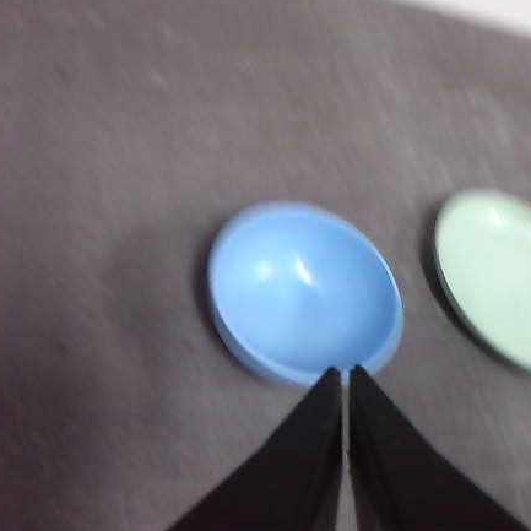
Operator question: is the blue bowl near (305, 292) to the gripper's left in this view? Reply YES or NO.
YES
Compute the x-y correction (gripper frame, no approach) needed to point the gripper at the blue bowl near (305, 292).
left by 32 mm, then down by 106 mm
